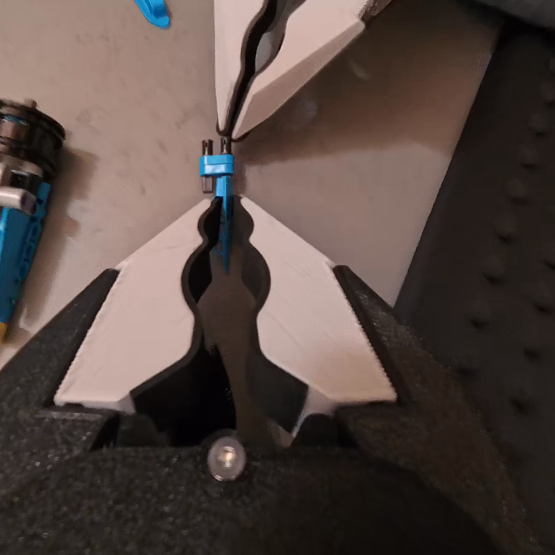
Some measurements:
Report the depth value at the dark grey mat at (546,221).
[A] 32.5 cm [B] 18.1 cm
[B]
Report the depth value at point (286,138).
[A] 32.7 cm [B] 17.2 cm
[B]
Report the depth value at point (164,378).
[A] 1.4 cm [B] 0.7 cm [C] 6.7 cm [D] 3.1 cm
[C]
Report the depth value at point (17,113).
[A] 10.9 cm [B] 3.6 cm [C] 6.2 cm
[A]
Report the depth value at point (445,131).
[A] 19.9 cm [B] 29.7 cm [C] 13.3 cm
[A]
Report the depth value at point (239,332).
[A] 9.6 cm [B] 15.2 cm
[B]
